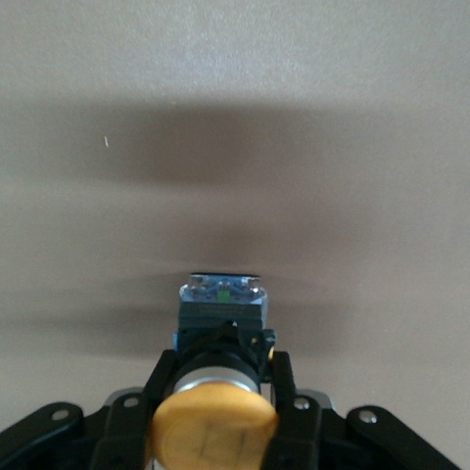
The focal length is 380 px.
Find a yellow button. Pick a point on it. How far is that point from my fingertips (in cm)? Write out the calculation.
Where the fingertips would meet: pixel (228, 374), depth ≈ 16.4 cm
Yellow button: pixel (216, 425), depth ≈ 10.5 cm
Ahead = object depth - fingertip depth = 10.5 - 16.4 = -5.9 cm
Right of the fingertips ≈ 0.1 cm
Down from the fingertips ≈ -0.7 cm
Total distance = √(ahead² + right² + down²) = √((-5.9)² + 0.1² + (-0.7)²) = 5.9 cm
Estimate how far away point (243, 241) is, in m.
0.171
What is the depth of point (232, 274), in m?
0.176
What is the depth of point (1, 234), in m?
0.164
